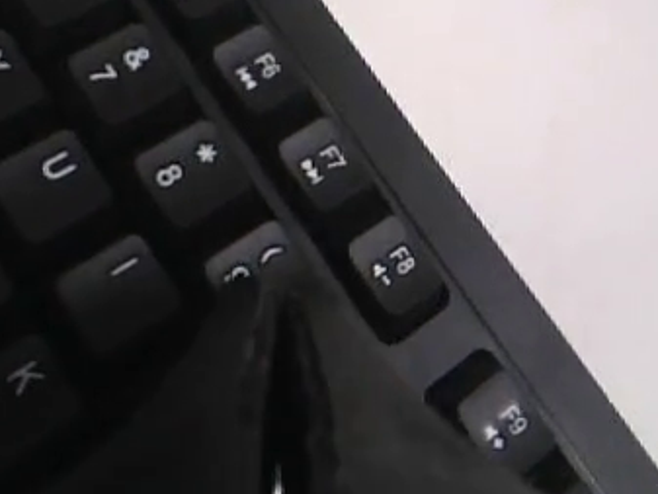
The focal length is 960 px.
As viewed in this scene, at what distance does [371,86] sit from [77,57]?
0.162 ft

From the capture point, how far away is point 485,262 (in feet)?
0.524

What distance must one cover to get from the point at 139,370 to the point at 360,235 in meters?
0.040

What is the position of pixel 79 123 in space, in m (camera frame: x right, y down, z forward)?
(-0.038, -0.019, 0.144)

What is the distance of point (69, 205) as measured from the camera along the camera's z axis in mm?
139

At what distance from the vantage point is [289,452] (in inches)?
4.18

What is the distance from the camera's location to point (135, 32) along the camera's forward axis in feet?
0.485

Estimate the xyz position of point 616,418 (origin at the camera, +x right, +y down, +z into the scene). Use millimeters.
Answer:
(45, 26, 159)

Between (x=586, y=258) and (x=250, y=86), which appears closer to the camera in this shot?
(x=250, y=86)

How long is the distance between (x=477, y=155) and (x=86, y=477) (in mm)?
133

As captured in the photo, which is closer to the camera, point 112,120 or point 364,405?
point 364,405

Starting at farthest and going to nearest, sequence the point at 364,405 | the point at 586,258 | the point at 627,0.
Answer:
the point at 627,0 > the point at 586,258 > the point at 364,405

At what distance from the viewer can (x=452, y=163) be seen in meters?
0.190

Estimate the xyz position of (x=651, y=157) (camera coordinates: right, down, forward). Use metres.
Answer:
(0.067, -0.019, 0.206)

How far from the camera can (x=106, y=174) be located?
14.3 centimetres

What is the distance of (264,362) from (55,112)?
67mm

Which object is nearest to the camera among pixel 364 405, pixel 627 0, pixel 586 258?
pixel 364 405

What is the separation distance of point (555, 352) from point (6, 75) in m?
0.096

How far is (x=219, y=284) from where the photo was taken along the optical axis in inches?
5.61

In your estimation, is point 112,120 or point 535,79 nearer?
point 112,120

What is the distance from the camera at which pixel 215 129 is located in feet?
0.487

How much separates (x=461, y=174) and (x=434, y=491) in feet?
0.404

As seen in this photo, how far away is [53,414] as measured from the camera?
13.2 centimetres
